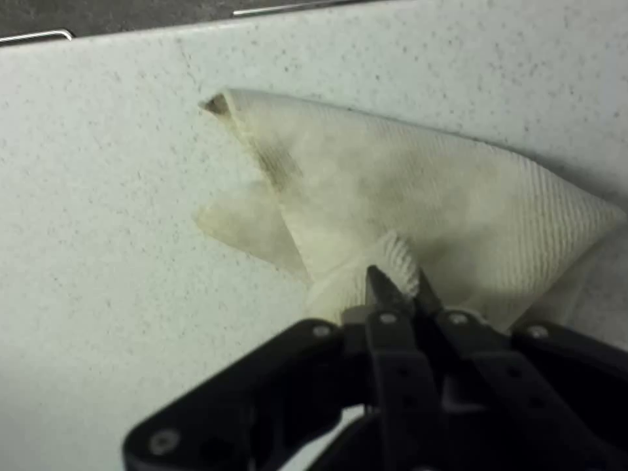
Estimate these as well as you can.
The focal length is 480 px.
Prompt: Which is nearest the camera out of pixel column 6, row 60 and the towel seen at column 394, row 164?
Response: the towel seen at column 394, row 164

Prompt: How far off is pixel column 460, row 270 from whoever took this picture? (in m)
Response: 0.212m

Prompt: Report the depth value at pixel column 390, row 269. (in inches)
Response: 6.5in

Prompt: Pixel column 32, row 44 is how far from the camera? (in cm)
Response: 27.2cm

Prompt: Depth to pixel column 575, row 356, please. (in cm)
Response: 11.1cm

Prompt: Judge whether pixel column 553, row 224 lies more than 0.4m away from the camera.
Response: no

